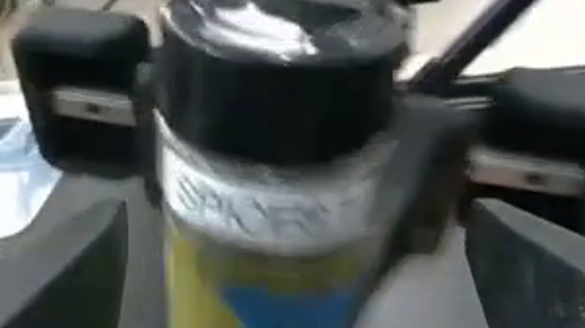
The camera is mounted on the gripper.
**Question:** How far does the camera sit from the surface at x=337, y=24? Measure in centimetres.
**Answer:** 10.9

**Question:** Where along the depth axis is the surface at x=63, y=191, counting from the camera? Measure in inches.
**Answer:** 21.1

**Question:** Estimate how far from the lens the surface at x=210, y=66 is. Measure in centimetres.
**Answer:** 9.8

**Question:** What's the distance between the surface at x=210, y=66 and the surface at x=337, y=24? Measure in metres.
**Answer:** 0.025

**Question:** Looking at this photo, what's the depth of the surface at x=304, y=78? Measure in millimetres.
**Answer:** 98

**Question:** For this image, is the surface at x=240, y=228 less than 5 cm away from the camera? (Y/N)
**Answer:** N

